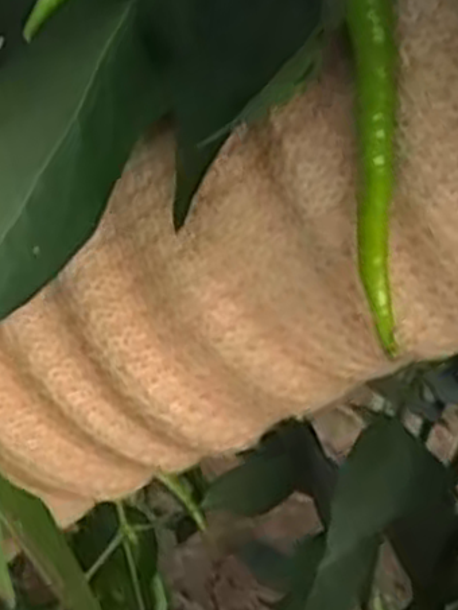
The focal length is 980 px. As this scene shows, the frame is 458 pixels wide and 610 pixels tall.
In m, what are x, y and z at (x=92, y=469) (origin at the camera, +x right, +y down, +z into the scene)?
(-0.039, 0.046, 0.278)

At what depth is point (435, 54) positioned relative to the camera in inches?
7.69

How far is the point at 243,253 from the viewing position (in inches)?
8.89

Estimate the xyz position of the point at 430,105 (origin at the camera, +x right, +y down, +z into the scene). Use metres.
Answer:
(0.040, -0.040, 0.198)

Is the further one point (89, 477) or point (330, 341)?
point (89, 477)

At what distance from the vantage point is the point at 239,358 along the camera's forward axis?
0.24 m

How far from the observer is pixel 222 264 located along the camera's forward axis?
22.8 cm

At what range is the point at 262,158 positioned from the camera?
0.22 metres

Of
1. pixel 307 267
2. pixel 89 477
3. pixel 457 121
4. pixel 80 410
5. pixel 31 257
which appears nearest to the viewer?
pixel 31 257

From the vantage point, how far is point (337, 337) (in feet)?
0.77

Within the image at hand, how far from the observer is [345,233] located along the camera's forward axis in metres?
0.21

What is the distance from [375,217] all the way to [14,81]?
79mm

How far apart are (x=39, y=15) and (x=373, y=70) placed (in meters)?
0.07

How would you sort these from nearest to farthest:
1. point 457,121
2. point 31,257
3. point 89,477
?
1. point 31,257
2. point 457,121
3. point 89,477

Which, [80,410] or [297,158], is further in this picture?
[80,410]

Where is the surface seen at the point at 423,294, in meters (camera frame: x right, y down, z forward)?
(0.043, -0.003, 0.223)

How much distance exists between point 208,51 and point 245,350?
0.238 feet

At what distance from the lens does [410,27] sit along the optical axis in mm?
196

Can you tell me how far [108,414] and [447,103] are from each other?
0.12 meters

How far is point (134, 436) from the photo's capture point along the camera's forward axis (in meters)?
0.26

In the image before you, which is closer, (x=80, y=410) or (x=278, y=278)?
(x=278, y=278)
